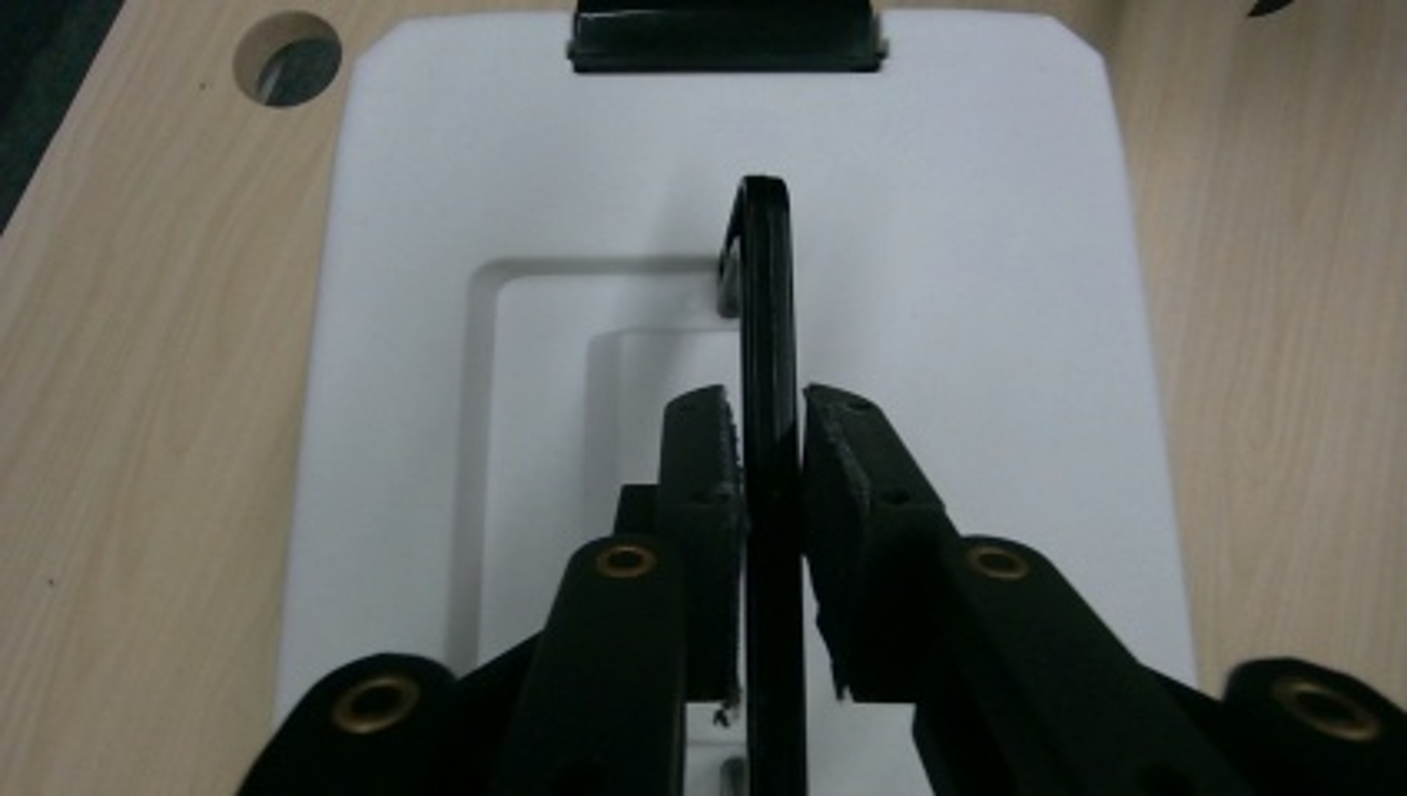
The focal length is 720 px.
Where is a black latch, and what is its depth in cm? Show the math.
Location: (632, 34)
Edges: (575, 36), (877, 36)
Size in pixels = 877 - 575 = 302 px
Physical size ~ 6.2 cm
Depth = focal length * physical size / size in pixels = 720 * 6.2 / 302 = 14.8 cm
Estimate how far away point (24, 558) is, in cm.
28.3
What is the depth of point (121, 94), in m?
0.324
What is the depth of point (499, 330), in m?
0.148
